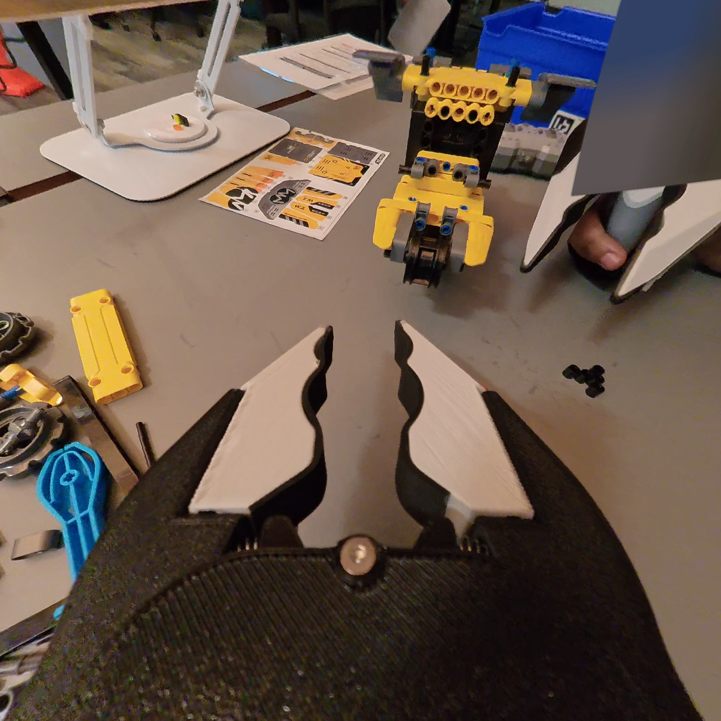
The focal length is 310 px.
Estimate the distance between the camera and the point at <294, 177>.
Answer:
33.1cm
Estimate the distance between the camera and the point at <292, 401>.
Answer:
9.0cm
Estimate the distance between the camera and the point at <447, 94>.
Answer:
17.8cm
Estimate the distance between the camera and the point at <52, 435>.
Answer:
16.0cm
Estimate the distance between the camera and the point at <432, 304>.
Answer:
24.5cm
